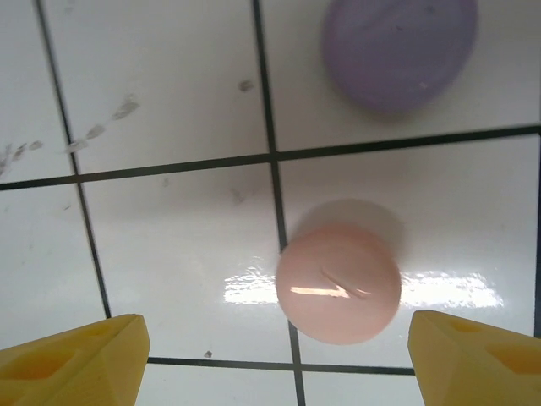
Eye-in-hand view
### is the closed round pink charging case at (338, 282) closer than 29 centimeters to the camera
yes

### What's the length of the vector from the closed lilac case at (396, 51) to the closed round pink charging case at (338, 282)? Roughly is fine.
Roughly 8 centimeters.

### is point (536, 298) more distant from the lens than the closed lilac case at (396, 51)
yes

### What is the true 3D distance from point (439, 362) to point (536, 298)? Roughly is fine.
~8 centimeters

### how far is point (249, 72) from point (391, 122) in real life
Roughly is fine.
roughly 6 centimeters

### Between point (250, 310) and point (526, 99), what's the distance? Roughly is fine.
My estimate is 14 centimeters.

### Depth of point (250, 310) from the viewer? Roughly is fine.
16 centimeters, roughly.

